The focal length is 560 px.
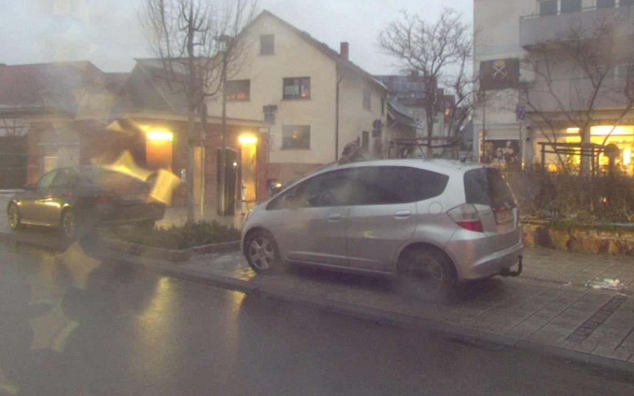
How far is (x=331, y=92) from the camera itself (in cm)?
3005

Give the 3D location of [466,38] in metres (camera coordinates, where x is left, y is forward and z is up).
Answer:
(-3.19, 11.53, 3.29)

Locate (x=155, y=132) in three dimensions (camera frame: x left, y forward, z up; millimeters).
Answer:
(5111, 17578, 2018)

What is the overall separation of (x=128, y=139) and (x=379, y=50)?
900 cm

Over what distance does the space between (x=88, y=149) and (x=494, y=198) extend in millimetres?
15664

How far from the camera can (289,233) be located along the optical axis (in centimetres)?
716

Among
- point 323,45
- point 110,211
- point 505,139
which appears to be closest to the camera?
point 110,211

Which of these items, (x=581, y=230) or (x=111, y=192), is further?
(x=111, y=192)

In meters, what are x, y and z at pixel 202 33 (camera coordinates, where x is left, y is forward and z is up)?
(2.22, 10.61, 3.11)

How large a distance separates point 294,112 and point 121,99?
20535mm

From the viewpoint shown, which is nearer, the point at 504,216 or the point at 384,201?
the point at 504,216

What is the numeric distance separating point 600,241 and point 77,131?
16.7m

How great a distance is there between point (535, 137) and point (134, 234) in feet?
65.9

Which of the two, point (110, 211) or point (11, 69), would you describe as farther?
point (11, 69)

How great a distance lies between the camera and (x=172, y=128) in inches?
701

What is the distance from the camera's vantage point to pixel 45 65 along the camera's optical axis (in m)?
52.9

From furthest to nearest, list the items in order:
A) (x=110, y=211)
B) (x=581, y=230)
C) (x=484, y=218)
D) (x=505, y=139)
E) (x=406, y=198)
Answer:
1. (x=505, y=139)
2. (x=110, y=211)
3. (x=581, y=230)
4. (x=406, y=198)
5. (x=484, y=218)

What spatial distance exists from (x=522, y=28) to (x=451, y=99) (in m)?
13.4

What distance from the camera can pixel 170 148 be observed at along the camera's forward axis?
1788 cm

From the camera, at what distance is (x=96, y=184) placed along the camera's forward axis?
10616 mm

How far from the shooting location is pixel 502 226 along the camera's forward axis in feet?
19.5

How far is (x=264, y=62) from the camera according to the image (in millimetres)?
31501

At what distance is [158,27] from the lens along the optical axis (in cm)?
986
